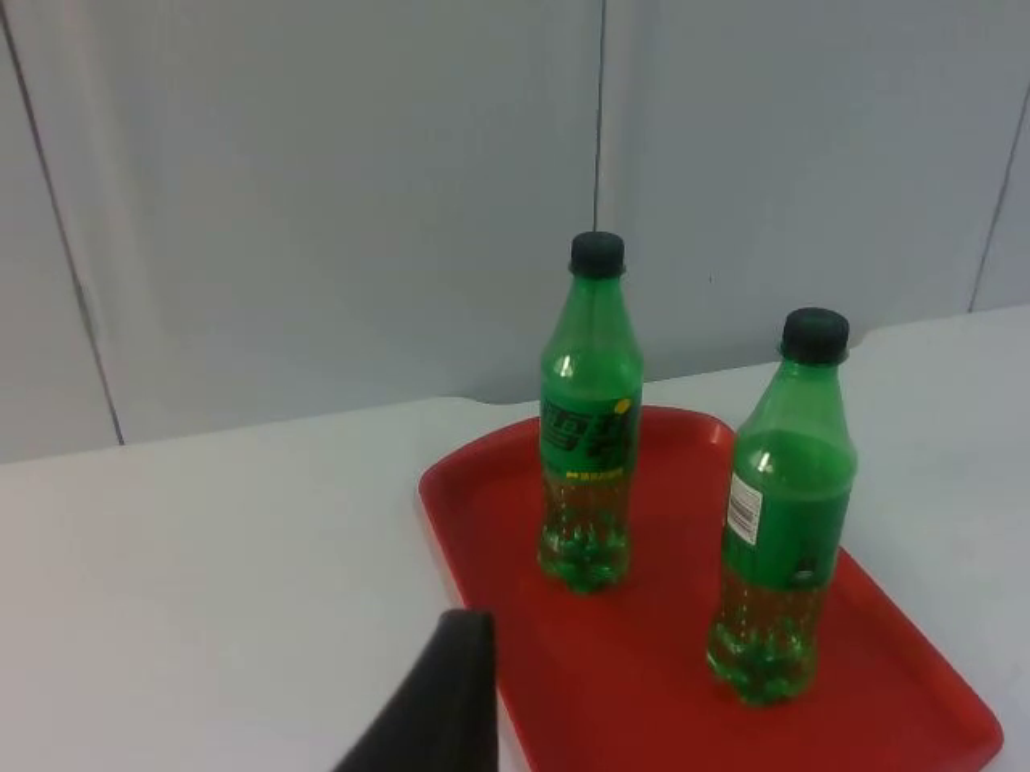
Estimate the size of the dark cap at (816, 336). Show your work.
Real size ~ 2.8 cm
Edges: (784, 332), (846, 340)
Size in the image = sqrt((846 - 784)**2 + (340 - 332)**2) = 63 px
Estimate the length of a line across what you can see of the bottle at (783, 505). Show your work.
Real size ~ 5.6 cm
Edges: (729, 498), (843, 513)
Size in the image = sqrt((843 - 729)**2 + (513 - 498)**2) = 115 px
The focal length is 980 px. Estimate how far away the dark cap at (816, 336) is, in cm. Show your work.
Distance from the camera = focal length * real size / size in the image = 980 * 2.8 / 63 = 43.6 cm
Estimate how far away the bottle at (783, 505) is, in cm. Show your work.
Distance from the camera = focal length * real size / size in the image = 980 * 5.6 / 115 = 47.7 cm
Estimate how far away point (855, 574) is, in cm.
64.8
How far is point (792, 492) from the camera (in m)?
0.482
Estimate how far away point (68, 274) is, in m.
0.700
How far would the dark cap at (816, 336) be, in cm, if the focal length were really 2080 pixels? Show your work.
Distance from the camera = focal length * real size / size in the image = 2080 * 2.8 / 63 = 92.4 cm
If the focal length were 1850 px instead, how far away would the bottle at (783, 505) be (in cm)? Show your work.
Distance from the camera = focal length * real size / size in the image = 1850 * 5.6 / 115 = 90.1 cm
